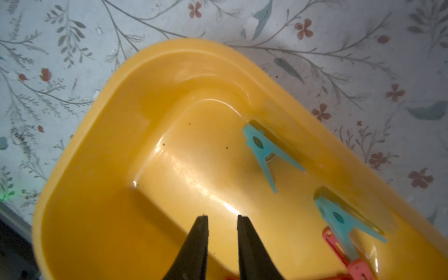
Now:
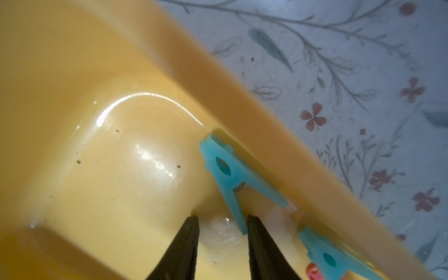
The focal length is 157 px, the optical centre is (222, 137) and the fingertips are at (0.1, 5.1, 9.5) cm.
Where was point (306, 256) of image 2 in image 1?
[321, 217]
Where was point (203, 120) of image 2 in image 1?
[244, 114]
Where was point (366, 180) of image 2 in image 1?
[366, 160]
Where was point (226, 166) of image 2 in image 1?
[260, 142]
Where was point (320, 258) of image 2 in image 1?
[331, 216]
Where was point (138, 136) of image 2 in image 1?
[202, 127]
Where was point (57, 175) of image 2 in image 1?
[149, 153]
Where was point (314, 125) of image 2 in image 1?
[321, 119]
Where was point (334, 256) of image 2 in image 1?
[342, 215]
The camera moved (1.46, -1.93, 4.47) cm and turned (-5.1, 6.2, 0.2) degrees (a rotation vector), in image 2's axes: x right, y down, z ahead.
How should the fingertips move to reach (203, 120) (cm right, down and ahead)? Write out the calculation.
Same point in image 1: (244, 114)
Lens distortion: small
Corrected for the turn = (244, 114) rotated by (5.1, -6.2, -0.2) degrees = (227, 100)
Shift in x = 227 - 203 = 24 px
Pixels from centre = 227 - 222 = 5 px
Depth = (focal length * move right - pixels from centre * move ahead) / shift = (157 * 1.46 - 5 * 4.47) / 24 = (229.22 - 22.35) / 24 = 206.87 / 24 = 8.6 cm
Right of the camera = (x - centre x) * depth / focal length = (203 - 222) * 8.6 / 157 = -1.0 cm
Down from the camera = (y - centre y) * depth / focal length = (120 - 137) * 8.6 / 157 = -0.9 cm
Offset = (right, down, depth) - fingertips = (-1.0, -0.9, 8.6) - (0.1, 5.1, 9.5) = (-1.1, -6.0, -0.9) cm
Between the fingers? no
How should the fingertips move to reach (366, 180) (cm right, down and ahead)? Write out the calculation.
Same point in image 1: (366, 160)
Lens distortion: small
Corrected for the turn = (366, 160) rotated by (5.1, -6.2, -0.2) degrees = (336, 144)
Shift in y = 144 - 180 = -36 px
Pixels from centre = 144 - 137 = 7 px
Depth = (focal length * move down - pixels from centre * move ahead) / shift = (157 * (-1.93) - 7 * 4.47) / (-36) = (-303.01 - 31.29) / (-36) = -334.3 / (-36) = 9.3 cm
Right of the camera: about 8.6 cm
Down from the camera: about 2.4 cm
Offset = (right, down, depth) - fingertips = (8.6, 2.4, 9.3) - (0.1, 5.1, 9.5) = (8.5, -2.7, -0.2) cm
Between the fingers? no
